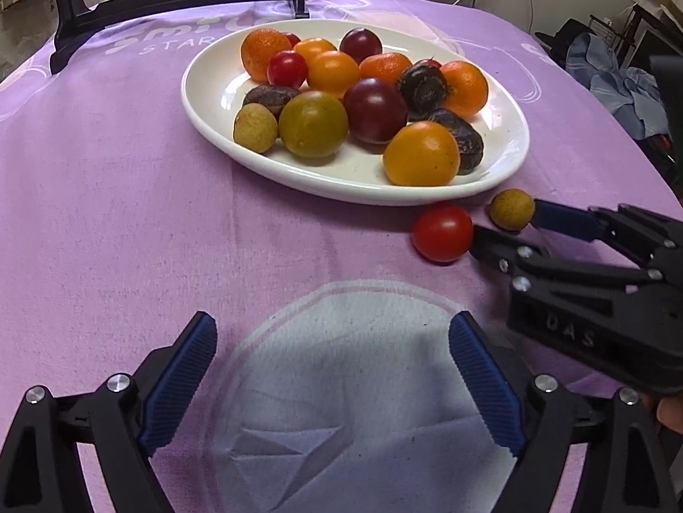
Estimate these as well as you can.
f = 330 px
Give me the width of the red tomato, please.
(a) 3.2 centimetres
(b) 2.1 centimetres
(a) 3.2 centimetres
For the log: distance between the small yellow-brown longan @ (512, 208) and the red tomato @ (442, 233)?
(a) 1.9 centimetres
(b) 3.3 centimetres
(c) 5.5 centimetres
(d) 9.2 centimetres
(c) 5.5 centimetres
